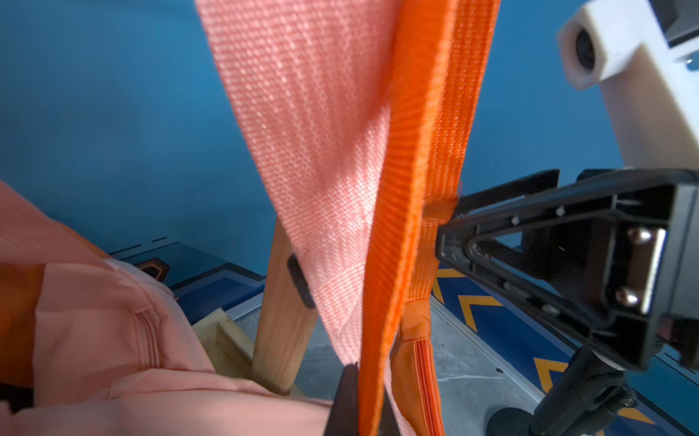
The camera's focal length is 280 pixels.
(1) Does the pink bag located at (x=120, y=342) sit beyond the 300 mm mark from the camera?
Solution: No
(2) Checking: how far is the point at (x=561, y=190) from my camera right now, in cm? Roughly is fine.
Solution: About 11 cm
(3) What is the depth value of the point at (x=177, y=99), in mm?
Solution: About 266 mm
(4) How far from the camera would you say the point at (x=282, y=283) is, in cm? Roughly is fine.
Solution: About 22 cm
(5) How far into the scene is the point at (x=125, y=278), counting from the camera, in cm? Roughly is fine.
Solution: About 22 cm
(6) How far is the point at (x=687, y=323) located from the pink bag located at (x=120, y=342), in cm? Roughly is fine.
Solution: About 32 cm
